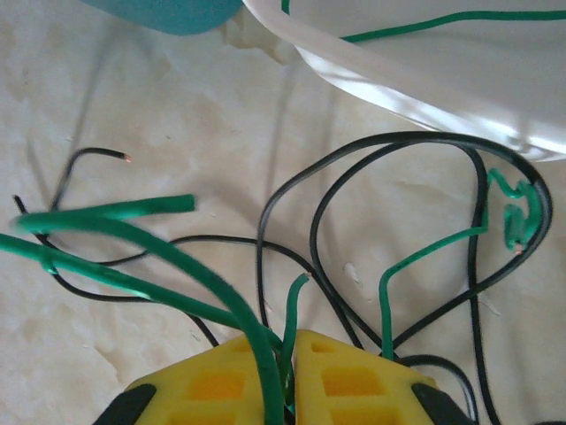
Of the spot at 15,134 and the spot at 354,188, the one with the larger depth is the spot at 15,134.
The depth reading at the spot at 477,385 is 14.0 cm.
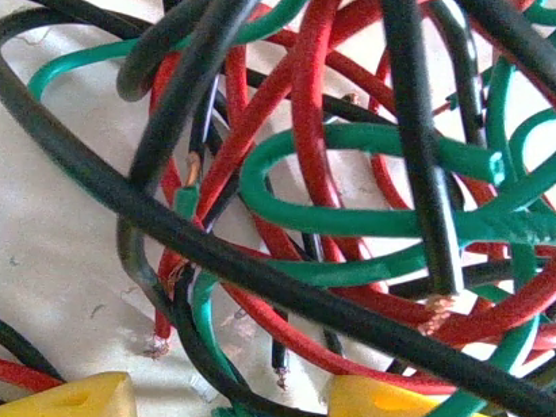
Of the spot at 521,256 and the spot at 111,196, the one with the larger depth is the spot at 521,256.
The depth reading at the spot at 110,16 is 9.8 cm.
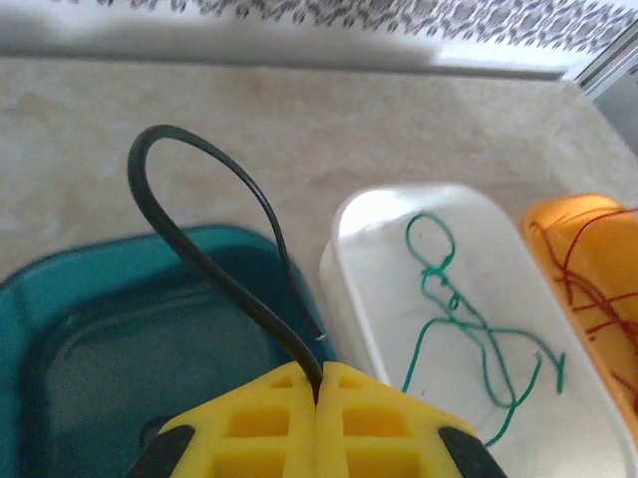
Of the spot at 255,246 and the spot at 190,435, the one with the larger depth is the spot at 255,246.
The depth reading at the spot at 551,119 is 54.7 cm.
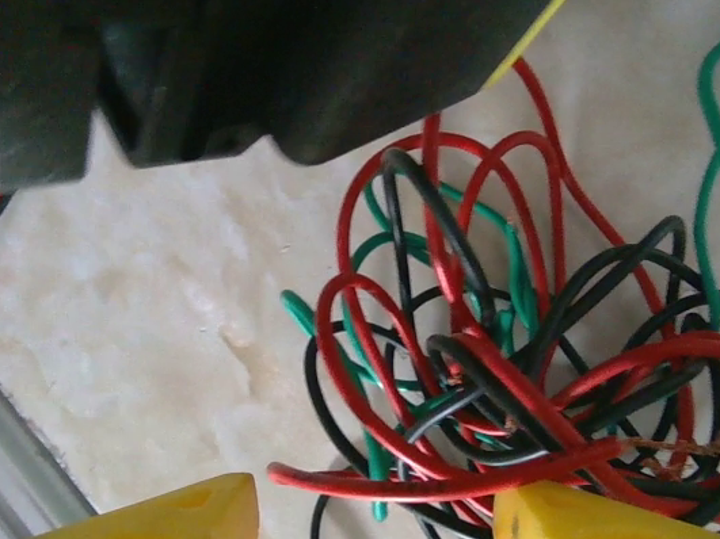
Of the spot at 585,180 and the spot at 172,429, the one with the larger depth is the spot at 172,429.
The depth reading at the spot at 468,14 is 6.4 cm.
